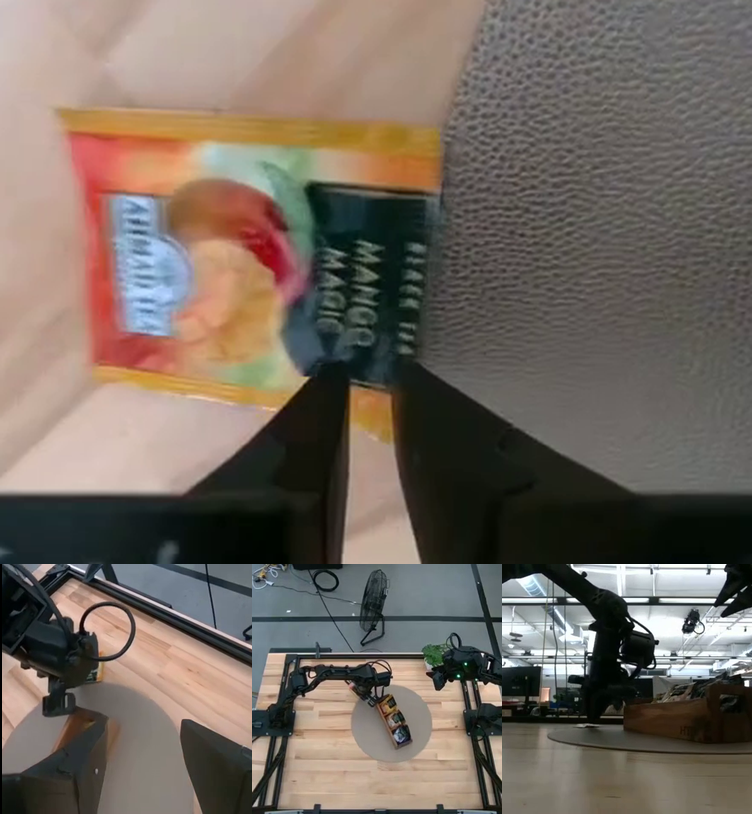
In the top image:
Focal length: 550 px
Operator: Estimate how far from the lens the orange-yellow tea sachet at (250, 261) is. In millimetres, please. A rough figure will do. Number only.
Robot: 108
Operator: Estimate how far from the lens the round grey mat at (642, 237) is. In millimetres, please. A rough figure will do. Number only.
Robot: 99
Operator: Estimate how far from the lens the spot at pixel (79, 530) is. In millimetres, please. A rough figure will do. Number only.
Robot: 32
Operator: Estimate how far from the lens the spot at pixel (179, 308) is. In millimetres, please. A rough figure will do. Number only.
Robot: 114
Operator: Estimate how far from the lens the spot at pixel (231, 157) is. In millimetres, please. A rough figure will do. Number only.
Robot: 101
